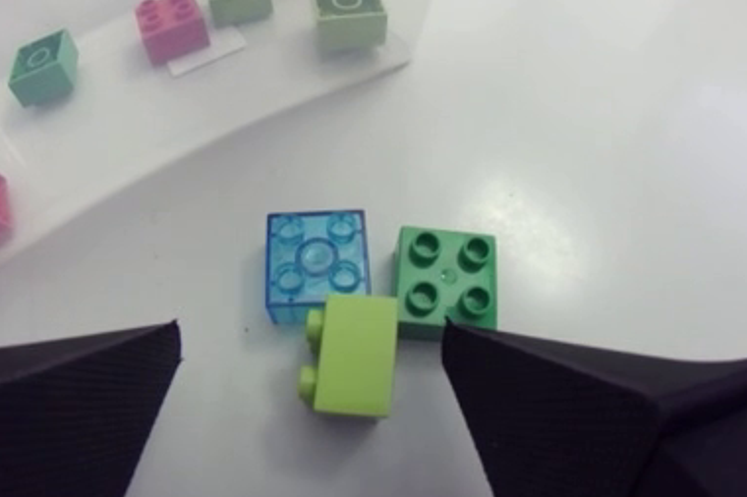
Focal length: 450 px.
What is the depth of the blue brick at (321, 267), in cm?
13.7
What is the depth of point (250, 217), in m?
0.164
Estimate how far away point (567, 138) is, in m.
0.174
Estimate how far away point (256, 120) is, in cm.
18.6
